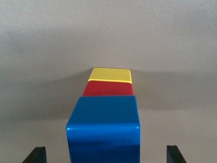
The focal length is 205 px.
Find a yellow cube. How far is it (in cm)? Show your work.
Position in the image: (109, 74)
Edge pixels: (90, 74), (131, 76)
Size in pixels = sqrt((131 - 90)**2 + (76 - 74)**2) = 41 px
Real size ~ 4.9 cm
Depth = focal length * real size / size in pixels = 205 * 4.9 / 41 = 24.5 cm
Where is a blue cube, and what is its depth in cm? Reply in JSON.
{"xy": [104, 145], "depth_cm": 13.6}
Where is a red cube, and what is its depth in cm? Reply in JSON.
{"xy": [107, 89], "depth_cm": 20.4}
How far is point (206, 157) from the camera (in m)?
0.317
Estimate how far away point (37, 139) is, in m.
0.307
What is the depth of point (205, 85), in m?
0.280
